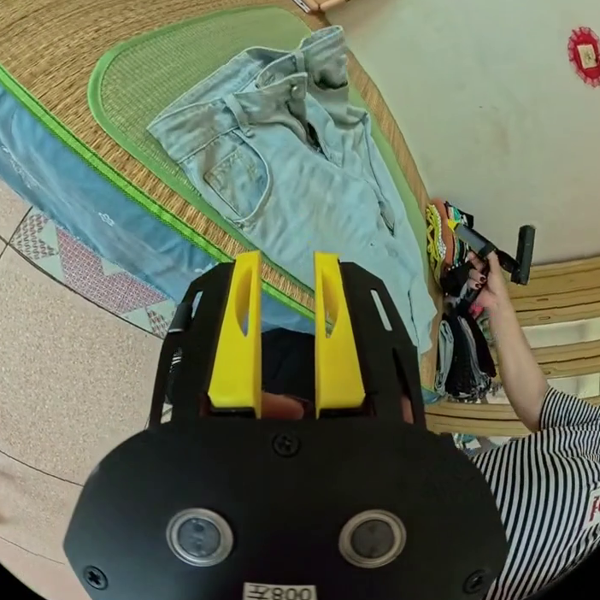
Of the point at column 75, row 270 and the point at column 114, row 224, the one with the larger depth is the point at column 75, row 270.
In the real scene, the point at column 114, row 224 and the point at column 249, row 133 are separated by 22 centimeters, point to point.
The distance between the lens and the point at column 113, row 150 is 17 centimeters.
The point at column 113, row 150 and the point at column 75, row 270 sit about 58 centimeters from each other.
